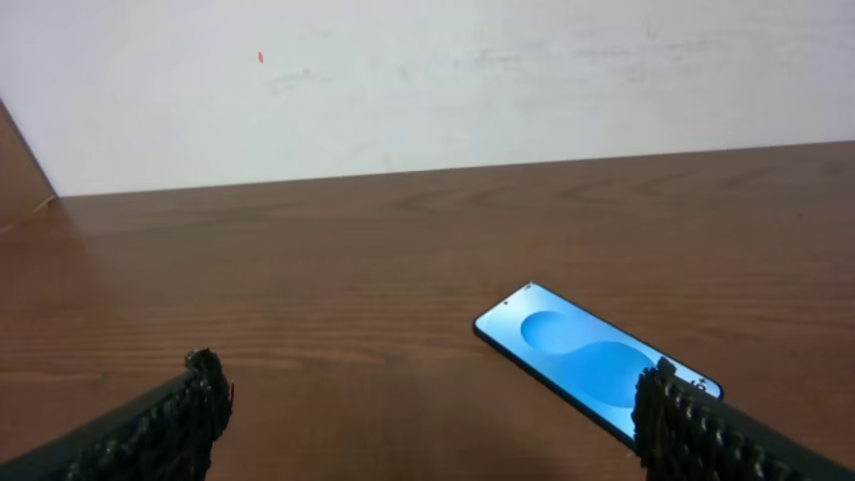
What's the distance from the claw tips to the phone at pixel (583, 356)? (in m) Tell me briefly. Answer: It measures 0.24 m.
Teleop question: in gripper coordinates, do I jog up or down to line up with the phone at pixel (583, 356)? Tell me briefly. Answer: It's down.
